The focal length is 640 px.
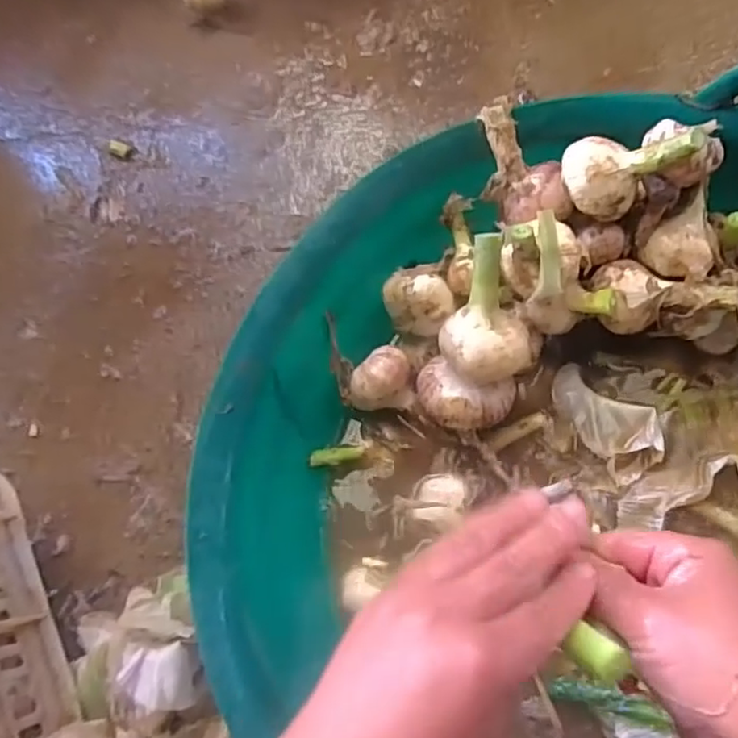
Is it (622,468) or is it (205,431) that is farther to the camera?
(622,468)

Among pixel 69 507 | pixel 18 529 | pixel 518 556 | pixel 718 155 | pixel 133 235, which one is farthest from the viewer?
pixel 133 235

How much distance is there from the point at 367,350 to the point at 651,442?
22.4 centimetres

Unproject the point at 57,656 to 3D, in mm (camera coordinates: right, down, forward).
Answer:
(-231, 216, 517)

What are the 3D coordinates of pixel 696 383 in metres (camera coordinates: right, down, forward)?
(0.259, 0.011, 0.476)

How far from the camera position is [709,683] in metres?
0.222

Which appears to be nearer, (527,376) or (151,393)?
(527,376)

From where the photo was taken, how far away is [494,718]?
227mm

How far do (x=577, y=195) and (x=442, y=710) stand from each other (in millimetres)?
334

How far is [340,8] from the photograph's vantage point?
74.9 centimetres

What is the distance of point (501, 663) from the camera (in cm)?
21.9

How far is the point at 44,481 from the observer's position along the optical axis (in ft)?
2.030

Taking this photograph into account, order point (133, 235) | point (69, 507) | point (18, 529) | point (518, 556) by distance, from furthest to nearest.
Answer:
point (133, 235)
point (69, 507)
point (18, 529)
point (518, 556)

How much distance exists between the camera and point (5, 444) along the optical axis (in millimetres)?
636

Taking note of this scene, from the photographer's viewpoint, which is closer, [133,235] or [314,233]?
[314,233]

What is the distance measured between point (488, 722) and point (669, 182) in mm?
362

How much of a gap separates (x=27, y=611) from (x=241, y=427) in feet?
0.788

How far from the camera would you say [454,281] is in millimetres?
469

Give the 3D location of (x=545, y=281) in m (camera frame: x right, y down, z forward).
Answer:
(0.118, -0.058, 0.411)

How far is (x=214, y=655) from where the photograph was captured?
38.1cm

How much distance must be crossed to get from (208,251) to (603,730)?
1.765ft

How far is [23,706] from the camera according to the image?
0.476 metres

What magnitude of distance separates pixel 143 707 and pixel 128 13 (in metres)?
0.758
